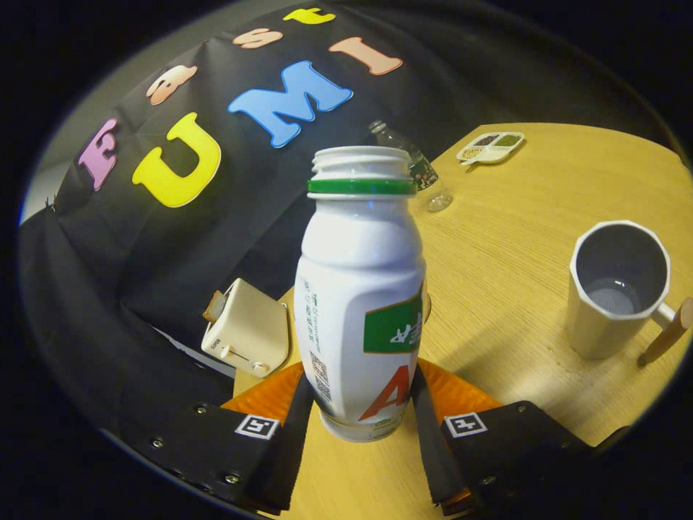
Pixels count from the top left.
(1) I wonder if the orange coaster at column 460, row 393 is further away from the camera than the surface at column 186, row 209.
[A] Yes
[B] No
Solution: B
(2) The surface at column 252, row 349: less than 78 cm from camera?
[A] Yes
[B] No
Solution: A
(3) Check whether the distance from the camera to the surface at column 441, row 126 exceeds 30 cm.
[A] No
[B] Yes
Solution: B
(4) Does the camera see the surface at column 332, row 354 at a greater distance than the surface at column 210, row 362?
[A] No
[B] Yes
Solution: A
